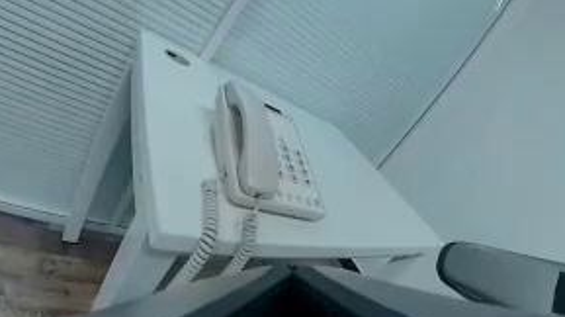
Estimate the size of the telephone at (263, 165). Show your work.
Real size: about 18.6 cm
Edge pixels: (236, 83), (278, 211)
Apparent size = sqrt((278 - 236)^2 + (211 - 83)^2) = 135 px
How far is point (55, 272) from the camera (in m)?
0.736
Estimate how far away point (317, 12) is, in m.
0.876
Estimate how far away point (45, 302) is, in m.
0.642
